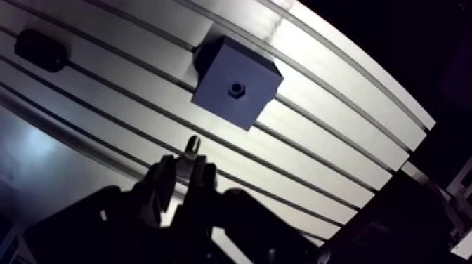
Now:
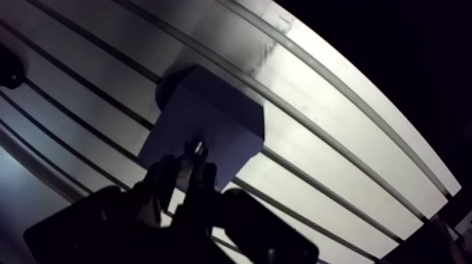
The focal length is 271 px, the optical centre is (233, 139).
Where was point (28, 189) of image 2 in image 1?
[66, 166]
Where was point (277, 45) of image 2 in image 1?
[283, 19]
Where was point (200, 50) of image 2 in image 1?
[226, 25]
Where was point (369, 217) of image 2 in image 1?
[364, 151]
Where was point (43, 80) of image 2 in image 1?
[87, 60]
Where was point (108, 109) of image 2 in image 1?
[151, 77]
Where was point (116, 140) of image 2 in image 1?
[157, 103]
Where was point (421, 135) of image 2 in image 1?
[395, 79]
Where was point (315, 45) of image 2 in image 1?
[309, 17]
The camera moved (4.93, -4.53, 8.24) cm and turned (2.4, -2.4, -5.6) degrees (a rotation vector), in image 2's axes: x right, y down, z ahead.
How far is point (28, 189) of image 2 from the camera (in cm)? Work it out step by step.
Same point in image 1: (66, 166)
Lens distortion: too large to triangulate
Depth by eye ≈ 33.8 cm
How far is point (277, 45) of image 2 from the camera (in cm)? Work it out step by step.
Same point in image 1: (283, 19)
Lens distortion: too large to triangulate
Depth by eye ≈ 22.9 cm
